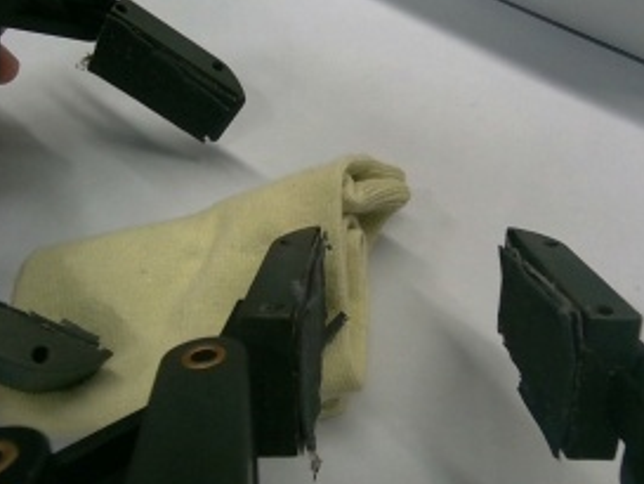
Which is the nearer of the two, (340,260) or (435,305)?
(340,260)

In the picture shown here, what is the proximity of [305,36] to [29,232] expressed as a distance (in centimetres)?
11.7

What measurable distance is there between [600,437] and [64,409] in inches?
3.82

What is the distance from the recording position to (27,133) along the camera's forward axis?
188mm

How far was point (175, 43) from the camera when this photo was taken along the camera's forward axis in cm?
14.5

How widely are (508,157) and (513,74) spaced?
0.126 ft

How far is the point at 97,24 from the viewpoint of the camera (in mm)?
142

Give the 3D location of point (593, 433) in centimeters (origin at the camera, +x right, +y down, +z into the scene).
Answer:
(3.9, 2.7, 7.0)

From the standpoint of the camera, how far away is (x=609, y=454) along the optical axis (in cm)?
7.1

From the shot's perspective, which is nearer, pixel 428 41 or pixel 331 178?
pixel 331 178

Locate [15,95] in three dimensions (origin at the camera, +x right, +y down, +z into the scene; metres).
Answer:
(-0.113, -0.054, 0.201)

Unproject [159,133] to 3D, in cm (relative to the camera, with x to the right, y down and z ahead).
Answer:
(-5.5, -3.7, 17.9)

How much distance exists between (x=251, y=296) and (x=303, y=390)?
1.5cm

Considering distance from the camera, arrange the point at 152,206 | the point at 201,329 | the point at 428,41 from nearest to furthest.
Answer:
the point at 201,329, the point at 152,206, the point at 428,41

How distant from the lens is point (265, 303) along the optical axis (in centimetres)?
7.3

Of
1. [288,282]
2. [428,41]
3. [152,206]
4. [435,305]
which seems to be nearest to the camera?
[288,282]

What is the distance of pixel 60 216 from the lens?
0.165 metres

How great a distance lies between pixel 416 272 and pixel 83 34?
0.357ft

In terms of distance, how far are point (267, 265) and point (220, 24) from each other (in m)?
0.159

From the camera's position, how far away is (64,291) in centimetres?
12.8

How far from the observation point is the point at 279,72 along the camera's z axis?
0.619 ft

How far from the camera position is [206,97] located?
14.9 centimetres

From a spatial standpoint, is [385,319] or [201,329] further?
[385,319]
